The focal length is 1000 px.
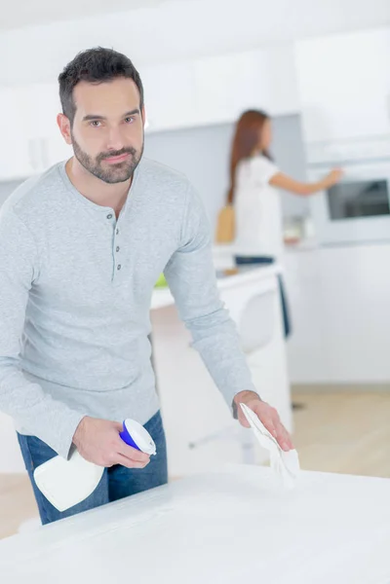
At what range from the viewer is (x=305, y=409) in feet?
16.8

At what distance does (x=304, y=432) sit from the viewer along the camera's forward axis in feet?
15.1

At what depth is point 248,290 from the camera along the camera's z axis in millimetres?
4062

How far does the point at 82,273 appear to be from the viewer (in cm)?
175

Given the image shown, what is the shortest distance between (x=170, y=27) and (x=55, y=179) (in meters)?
4.17

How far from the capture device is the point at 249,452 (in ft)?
12.7

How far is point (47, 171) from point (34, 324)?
0.91ft

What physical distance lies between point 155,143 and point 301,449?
2680mm

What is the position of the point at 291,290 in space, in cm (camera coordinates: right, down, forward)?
(52, -1, 537)

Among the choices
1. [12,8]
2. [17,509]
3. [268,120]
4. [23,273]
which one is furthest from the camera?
[12,8]

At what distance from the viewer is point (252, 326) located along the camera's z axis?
12.5 feet

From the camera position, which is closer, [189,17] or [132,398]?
[132,398]

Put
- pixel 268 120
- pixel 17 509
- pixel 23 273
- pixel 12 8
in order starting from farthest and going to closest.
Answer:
pixel 12 8 → pixel 268 120 → pixel 17 509 → pixel 23 273

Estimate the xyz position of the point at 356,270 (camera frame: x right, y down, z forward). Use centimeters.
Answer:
(84, -11, 518)

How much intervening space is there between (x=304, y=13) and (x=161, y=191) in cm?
388

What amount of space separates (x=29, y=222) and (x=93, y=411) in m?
0.37

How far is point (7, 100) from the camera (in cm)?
594

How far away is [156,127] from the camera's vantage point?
18.8ft

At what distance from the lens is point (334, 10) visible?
5324 millimetres

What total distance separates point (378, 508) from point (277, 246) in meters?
3.58

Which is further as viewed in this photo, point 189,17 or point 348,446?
point 189,17

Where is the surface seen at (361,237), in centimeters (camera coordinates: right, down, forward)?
(86, -28, 517)

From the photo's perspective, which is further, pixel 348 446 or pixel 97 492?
pixel 348 446
